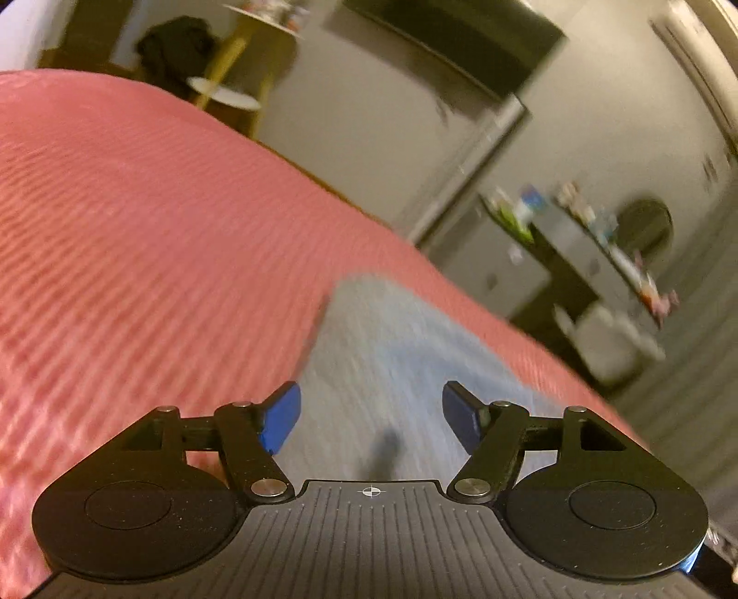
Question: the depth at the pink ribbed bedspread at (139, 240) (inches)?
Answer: 8.8 in.

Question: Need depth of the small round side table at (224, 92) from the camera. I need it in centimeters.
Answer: 131.5 cm.

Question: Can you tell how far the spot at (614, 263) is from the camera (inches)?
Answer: 49.4 in.

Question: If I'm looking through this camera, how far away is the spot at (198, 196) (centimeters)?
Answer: 30.2 cm.

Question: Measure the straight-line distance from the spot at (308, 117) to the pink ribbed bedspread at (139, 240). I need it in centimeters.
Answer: 165.1 cm.

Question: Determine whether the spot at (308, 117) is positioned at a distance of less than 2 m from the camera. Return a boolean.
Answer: True

